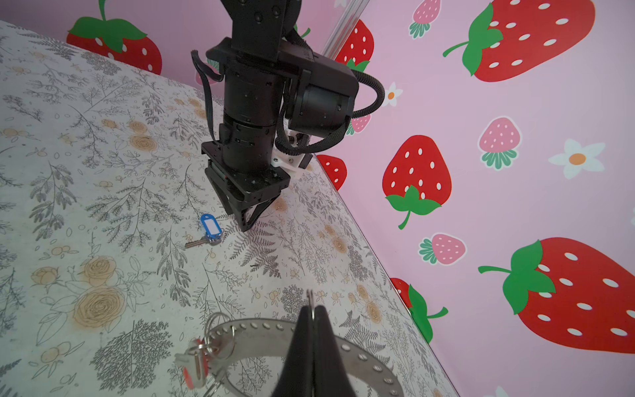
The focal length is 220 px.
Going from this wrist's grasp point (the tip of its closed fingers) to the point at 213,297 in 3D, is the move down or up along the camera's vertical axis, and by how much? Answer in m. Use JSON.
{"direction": "down", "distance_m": 0.081}

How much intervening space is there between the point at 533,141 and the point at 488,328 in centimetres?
35.3

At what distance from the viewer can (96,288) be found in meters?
0.24

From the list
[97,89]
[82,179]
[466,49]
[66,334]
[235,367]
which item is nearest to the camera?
[66,334]

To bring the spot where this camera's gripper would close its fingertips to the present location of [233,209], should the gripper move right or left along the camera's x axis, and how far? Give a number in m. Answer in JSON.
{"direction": "left", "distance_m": 0.099}

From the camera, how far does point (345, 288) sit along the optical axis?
17.75 inches

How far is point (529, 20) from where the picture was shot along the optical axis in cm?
42.8

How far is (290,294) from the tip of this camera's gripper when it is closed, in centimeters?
29.7

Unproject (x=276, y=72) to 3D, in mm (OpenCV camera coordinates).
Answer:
(-32, -100, 196)

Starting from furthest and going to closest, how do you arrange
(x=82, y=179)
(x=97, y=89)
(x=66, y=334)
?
(x=97, y=89) > (x=82, y=179) > (x=66, y=334)

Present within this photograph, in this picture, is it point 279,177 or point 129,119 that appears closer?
point 279,177

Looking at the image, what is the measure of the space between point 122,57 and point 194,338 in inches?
24.79

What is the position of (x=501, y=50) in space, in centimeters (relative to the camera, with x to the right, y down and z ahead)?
(38.6, -27.5, 45.6)

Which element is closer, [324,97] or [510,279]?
[324,97]

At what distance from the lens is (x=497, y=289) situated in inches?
17.46

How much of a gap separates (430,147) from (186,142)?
551 millimetres

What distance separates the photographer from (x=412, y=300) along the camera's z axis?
55.4cm

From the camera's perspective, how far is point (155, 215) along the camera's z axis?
32.2cm

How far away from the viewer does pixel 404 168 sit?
58.7 cm

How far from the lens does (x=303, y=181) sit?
61.9 cm

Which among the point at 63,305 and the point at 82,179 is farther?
the point at 82,179

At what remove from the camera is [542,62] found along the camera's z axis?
1.360 ft

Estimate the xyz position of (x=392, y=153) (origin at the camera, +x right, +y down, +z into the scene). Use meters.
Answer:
(0.216, -0.102, 0.611)

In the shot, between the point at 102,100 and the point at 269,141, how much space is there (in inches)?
14.91

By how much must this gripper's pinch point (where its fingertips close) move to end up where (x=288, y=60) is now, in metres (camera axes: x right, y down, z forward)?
(-0.021, -0.157, 0.095)

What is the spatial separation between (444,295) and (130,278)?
58.1 cm

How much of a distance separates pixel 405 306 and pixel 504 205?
0.31 metres
